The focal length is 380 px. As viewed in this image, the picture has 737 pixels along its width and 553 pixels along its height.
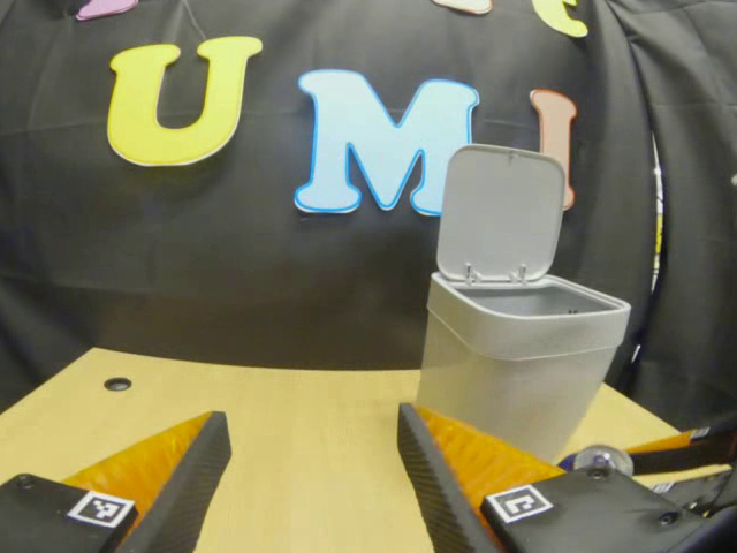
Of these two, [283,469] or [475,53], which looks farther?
[475,53]

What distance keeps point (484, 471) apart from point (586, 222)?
86.4cm

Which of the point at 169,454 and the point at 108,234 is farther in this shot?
the point at 108,234

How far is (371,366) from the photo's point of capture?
811mm

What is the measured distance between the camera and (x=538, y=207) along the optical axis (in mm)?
517

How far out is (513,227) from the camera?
52.0 cm

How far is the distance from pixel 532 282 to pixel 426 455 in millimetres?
491

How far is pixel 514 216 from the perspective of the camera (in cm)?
51.6

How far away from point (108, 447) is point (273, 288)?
0.468 metres

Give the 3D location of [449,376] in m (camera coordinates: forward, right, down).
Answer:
(0.429, 0.102, 0.137)

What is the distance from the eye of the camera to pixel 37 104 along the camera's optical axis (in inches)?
19.32

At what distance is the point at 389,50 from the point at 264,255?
1.864 feet

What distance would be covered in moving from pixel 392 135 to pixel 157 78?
1.672ft

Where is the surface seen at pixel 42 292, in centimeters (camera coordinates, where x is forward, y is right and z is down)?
(61.0, -75.3, 5.9)

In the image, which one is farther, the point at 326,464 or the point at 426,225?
the point at 426,225

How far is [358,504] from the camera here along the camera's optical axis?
393 millimetres

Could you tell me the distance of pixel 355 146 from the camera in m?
0.685

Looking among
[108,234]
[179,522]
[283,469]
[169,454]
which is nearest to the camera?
[179,522]

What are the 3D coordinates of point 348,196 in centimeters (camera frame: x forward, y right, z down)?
(70.4, -3.7, -17.8)

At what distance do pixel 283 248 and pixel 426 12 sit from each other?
702 mm

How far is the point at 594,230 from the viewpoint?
2.566ft

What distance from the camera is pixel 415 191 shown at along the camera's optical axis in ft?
2.366

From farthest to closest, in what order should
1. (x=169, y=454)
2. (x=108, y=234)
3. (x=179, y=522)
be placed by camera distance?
(x=108, y=234)
(x=169, y=454)
(x=179, y=522)
